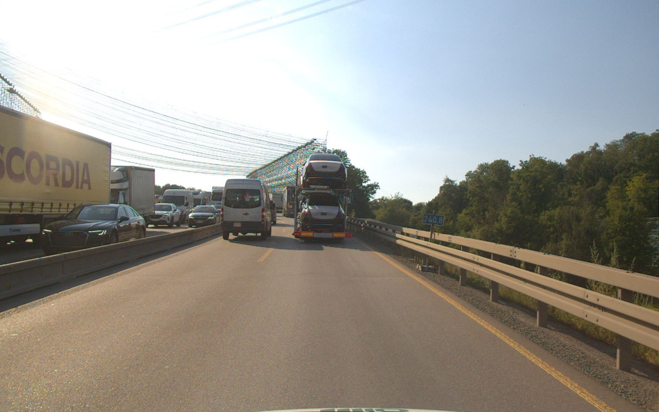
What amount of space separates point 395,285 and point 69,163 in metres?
14.3

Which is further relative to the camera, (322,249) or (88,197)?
(88,197)

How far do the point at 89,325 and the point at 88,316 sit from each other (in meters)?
0.60

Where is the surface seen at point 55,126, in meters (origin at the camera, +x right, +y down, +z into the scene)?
(-9.47, -2.46, 18.75)

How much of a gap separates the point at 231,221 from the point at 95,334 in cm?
1727

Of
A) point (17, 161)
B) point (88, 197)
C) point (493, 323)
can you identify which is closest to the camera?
point (493, 323)

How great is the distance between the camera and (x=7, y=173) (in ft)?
51.6

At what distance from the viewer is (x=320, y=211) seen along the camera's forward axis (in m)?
23.0

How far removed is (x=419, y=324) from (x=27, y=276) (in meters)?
6.69

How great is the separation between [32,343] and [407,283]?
6.90m

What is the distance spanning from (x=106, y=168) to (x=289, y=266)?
43.3 feet

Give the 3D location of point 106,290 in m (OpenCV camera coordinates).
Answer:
(-4.02, 1.47, 9.77)

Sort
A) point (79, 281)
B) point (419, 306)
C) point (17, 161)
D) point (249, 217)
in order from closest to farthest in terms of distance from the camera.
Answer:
point (419, 306) < point (79, 281) < point (17, 161) < point (249, 217)

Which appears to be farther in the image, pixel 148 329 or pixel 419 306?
pixel 419 306

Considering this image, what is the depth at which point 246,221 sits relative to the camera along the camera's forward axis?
23749 mm

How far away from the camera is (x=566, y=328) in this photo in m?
7.70

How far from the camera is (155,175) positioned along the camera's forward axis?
108 ft

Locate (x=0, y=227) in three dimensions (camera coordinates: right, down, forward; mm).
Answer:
(-9324, 645, 15453)

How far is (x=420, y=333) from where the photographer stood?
677 cm

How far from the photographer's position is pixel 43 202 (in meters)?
17.9

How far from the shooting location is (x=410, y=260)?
16433 mm

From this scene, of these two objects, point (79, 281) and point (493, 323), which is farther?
point (79, 281)

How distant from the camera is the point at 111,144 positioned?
24.2 meters
